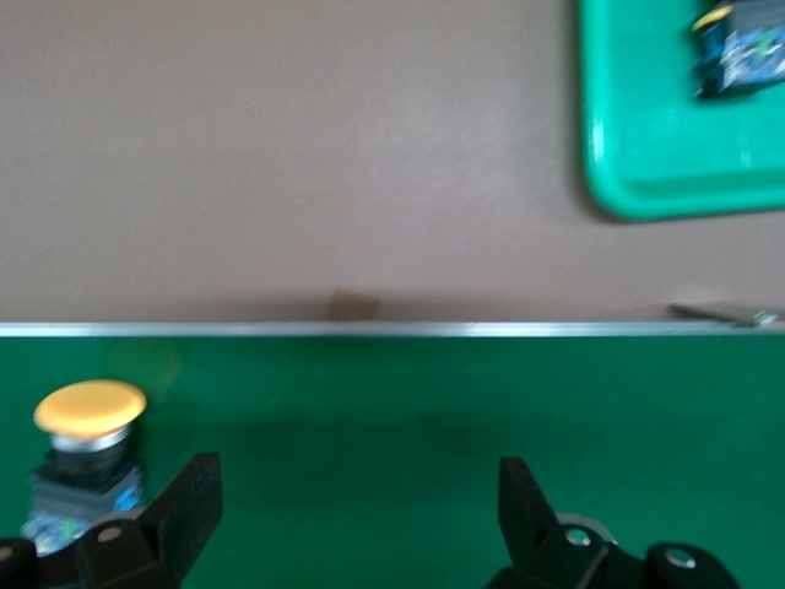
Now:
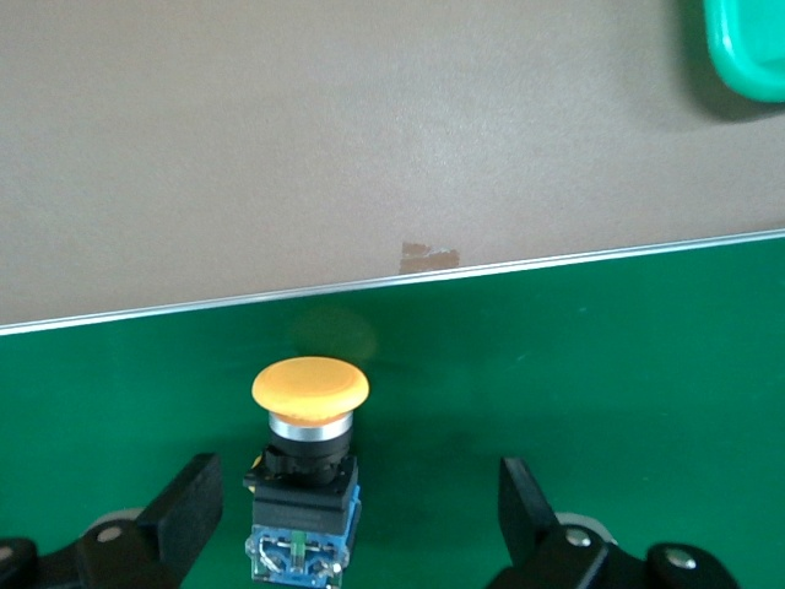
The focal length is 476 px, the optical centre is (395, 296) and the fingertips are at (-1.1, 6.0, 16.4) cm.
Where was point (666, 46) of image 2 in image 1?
[562, 155]
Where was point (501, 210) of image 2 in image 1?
[416, 273]
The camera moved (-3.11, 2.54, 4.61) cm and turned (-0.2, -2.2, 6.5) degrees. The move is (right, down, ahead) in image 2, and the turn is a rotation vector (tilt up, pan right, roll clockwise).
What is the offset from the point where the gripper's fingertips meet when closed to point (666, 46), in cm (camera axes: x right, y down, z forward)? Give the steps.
In image 1: (562, 155)
Lens distortion: small
With the camera's turn undone = (562, 155) rotated by (0.2, 2.2, -6.5) degrees = (565, 132)
Parallax in x = 565 - 666 = -101 px
Pixels from centre = 565 - 395 = 170 px
Depth = (focal length · move right - pixels from centre · move ahead) / parallax = (476 · (-3.11) - 170 · 4.61) / (-101) = (-1480.36 - 783.7) / (-101) = -2264.06 / (-101) = 22.4 cm
Right of the camera ≈ 12.9 cm
Down from the camera ≈ -11.9 cm
Offset = (right, down, depth) - fingertips = (12.9, -11.9, 22.4) - (-1.1, 6.0, 16.4) = (14.0, -17.9, 6.0) cm
If I closed now, would that point be between the fingertips? no
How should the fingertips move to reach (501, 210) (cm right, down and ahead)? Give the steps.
In image 1: (416, 273)
Lens distortion: small
With the camera's turn undone = (416, 273) rotated by (0.2, 2.2, -6.5) degrees = (431, 268)
Parallax in x = 431 - 501 = -70 px
Pixels from centre = 431 - 395 = 36 px
Depth = (focal length · move right - pixels from centre · move ahead) / parallax = (476 · (-3.11) - 36 · 4.61) / (-70) = (-1480.36 - 165.96) / (-70) = -1646.32 / (-70) = 23.5 cm
Right of the camera = (x - centre x) · depth / focal length = (501 - 395) · 23.5 / 476 = 5.2 cm
Down from the camera = (y - centre y) · depth / focal length = (210 - 296) · 23.5 / 476 = -4.2 cm
Offset = (right, down, depth) - fingertips = (5.2, -4.2, 23.5) - (-1.1, 6.0, 16.4) = (6.3, -10.2, 7.1) cm
If I closed now, would that point be between the fingertips? no
